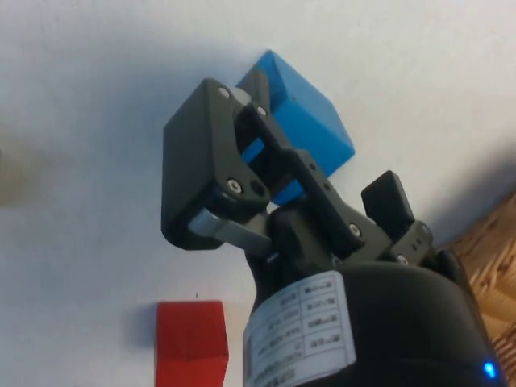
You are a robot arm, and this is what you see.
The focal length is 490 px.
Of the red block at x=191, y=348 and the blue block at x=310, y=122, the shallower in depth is the blue block.
